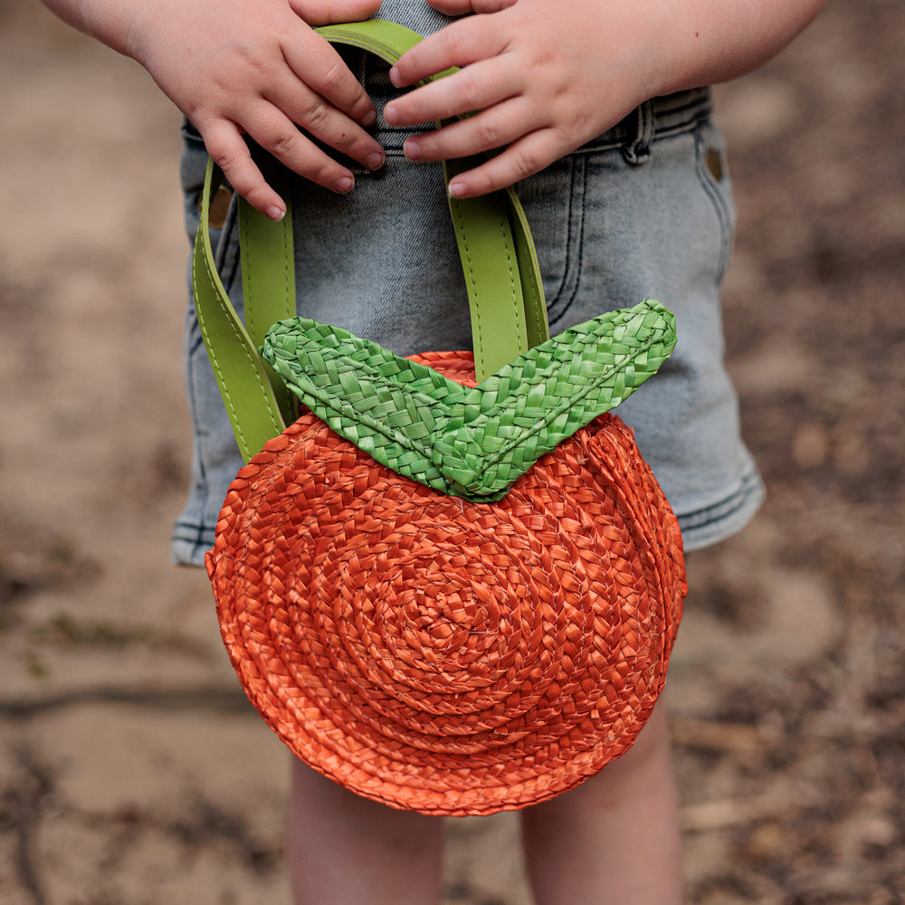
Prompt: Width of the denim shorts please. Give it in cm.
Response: 24.9 cm.

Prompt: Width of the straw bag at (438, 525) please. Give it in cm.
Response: 16.5 cm.

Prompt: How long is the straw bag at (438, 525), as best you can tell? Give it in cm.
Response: 29.4 cm.

